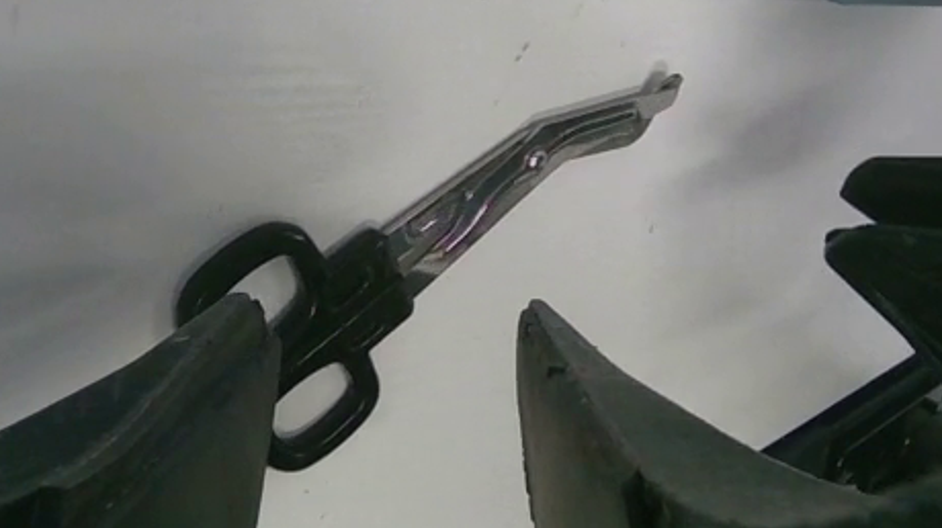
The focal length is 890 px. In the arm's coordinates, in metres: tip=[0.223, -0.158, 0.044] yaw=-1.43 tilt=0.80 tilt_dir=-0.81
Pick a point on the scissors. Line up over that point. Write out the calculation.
Scissors: at (361, 283)
Where the gripper would land: (280, 232)
Error right in the image ≈ 0.018 m
Error up in the image ≈ -0.018 m
Image right, in the arm's axes = (cos(yaw), sin(yaw)) = (cos(-1.43), sin(-1.43)) = (0.140, -0.990)
Image up, in the arm's axes = (-sin(yaw), cos(yaw)) = (0.990, 0.140)
Move = error right × image right + error up × image up = 0.018 × (0.140, -0.990) + (-0.018) × (0.990, 0.140) = (-0.015, -0.020) m
Target = tip + move = (0.223, -0.158) + (-0.015, -0.020) = (0.208, -0.178) m
Length of the move = √((-0.015)² + (-0.020)²) = 0.025 m
Lined up before moving (within 0.02 m)? 0.025 ≥ 0.02, so no
